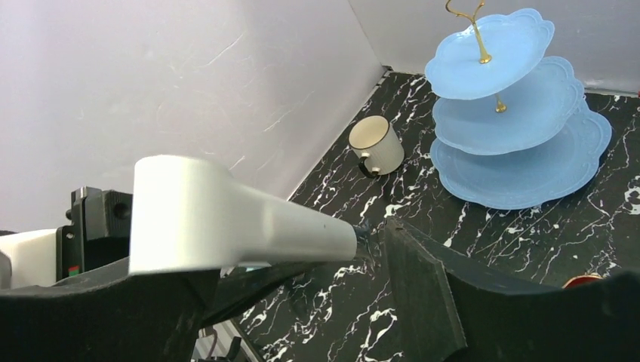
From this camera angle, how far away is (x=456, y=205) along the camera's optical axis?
22.20 inches

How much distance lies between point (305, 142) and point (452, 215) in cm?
41.8

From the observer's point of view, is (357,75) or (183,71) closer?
(183,71)

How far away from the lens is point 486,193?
0.54 meters

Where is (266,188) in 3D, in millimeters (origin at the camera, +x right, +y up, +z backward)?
(-135, -9, -809)

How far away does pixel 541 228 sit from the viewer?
1.557 ft

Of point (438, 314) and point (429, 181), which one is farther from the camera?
point (429, 181)

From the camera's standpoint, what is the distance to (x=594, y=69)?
0.55m

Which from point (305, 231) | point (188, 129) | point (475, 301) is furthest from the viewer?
point (188, 129)

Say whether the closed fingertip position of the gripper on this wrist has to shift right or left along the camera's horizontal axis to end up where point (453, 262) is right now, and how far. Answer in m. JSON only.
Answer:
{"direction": "right", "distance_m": 0.044}

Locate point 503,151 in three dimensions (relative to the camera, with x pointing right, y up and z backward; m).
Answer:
(0.251, 0.045, -0.445)

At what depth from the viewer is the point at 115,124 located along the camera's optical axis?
0.57 m

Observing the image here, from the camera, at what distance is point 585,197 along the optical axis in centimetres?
46.7

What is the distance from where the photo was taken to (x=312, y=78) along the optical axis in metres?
0.79

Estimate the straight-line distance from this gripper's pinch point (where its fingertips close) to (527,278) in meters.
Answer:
0.43

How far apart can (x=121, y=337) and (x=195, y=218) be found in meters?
0.03

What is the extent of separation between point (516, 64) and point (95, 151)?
2.163 ft

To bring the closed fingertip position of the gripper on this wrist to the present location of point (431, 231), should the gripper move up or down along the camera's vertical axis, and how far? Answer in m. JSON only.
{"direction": "down", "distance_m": 0.064}

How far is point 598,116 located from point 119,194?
0.64 metres

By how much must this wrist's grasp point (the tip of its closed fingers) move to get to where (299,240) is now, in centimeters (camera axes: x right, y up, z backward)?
(0.0, -0.3, 3.1)

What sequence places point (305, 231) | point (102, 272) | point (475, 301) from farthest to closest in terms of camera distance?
point (305, 231) → point (102, 272) → point (475, 301)

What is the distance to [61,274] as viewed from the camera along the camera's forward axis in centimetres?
14.3

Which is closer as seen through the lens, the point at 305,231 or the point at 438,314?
the point at 438,314

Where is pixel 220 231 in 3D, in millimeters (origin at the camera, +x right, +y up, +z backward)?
(-25, -12, -83)

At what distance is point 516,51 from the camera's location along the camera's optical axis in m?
0.41

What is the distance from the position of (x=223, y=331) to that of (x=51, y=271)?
0.60 metres

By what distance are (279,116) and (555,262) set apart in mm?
593
